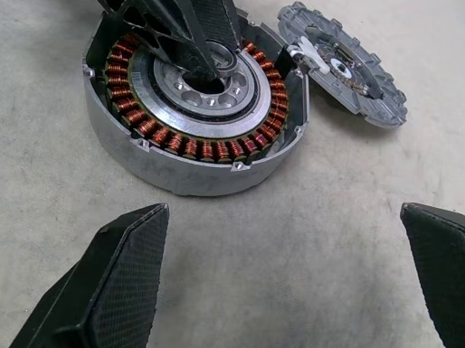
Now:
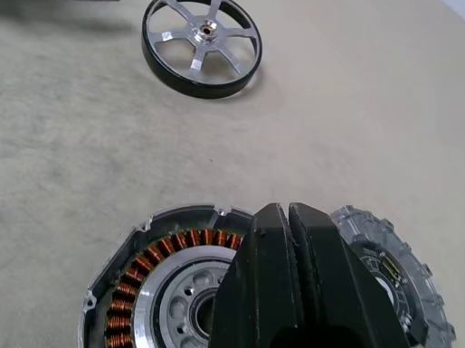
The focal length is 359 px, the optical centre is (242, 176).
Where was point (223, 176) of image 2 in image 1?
hidden
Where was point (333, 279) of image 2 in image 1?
on the gripper
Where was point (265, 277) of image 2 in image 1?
on the gripper
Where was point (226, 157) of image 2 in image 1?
hidden
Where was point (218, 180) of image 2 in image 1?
hidden
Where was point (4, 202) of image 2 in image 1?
out of view
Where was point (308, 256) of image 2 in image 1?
on the gripper
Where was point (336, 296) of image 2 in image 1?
on the gripper
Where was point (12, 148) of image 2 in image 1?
out of view
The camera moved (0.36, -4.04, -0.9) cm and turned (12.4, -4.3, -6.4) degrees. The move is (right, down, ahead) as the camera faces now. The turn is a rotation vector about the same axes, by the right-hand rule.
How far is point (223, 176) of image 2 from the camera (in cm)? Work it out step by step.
Match in image 1: hidden, so can't triangulate
Estimated depth ~ 20.6 cm
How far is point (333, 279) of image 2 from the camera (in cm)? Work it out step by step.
Match in image 1: it moves with the camera, so can't triangulate
Estimated depth ~ 6.3 cm
